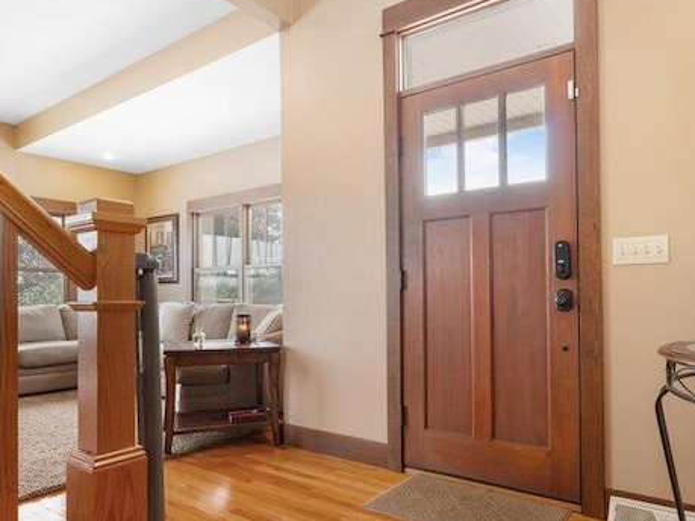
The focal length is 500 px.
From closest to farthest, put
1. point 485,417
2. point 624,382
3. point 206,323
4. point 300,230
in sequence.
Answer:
point 624,382 → point 485,417 → point 300,230 → point 206,323

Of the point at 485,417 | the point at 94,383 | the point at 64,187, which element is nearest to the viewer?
the point at 94,383

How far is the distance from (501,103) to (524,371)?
128 cm

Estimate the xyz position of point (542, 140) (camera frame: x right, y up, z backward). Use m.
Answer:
(0.89, 0.54, -2.28)

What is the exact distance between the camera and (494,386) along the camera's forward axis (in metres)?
2.33

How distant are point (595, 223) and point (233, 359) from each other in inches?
83.7

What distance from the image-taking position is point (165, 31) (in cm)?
399

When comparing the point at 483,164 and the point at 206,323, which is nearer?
the point at 483,164

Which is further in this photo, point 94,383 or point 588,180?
point 588,180

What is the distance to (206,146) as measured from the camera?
235 inches

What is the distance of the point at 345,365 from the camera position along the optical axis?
2856 mm

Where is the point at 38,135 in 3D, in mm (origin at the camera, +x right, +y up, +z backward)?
(-3359, 1345, -5632)

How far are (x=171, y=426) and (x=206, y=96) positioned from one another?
2.88 meters

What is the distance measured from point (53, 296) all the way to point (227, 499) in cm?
529

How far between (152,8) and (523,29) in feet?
8.64

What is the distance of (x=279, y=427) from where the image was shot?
10.0 ft

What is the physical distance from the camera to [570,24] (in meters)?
2.28

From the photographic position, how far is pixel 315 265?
305 centimetres

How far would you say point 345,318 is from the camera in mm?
2880

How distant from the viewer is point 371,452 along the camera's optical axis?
2.69 metres

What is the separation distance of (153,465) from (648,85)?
2.33 meters

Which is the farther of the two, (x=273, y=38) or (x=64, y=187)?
(x=64, y=187)

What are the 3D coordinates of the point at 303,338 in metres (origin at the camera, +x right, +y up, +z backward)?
(-0.27, -0.49, -3.07)
